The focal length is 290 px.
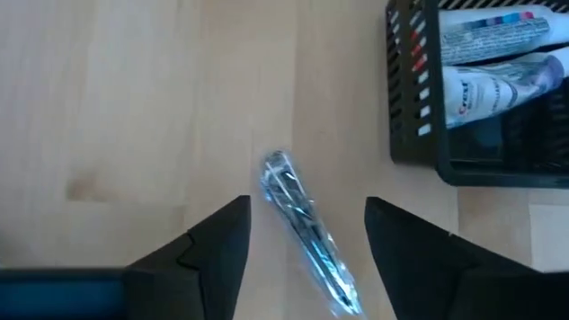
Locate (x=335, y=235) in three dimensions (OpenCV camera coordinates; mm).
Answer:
(25, 36, 140)

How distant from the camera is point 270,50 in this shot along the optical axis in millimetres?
144

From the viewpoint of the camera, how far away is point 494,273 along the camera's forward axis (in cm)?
5.6

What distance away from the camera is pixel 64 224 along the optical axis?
0.117 metres

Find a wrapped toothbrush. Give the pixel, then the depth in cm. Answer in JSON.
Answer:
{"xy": [303, 227], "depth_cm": 12.3}

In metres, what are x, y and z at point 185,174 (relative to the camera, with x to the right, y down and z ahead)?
(-0.044, 0.007, 0.129)

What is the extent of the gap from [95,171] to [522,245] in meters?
0.221

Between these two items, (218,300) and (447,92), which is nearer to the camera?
(218,300)

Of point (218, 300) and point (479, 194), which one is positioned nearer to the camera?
point (218, 300)

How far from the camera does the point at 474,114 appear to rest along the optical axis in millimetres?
149

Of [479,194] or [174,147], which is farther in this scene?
[479,194]

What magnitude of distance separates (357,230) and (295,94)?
7.3cm

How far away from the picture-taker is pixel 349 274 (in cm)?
12.8

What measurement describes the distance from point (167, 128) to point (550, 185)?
0.153 metres

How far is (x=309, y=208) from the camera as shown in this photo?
124mm

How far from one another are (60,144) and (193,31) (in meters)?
0.076

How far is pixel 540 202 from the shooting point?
16.7cm

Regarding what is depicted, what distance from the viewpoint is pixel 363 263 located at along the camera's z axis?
5.56 inches
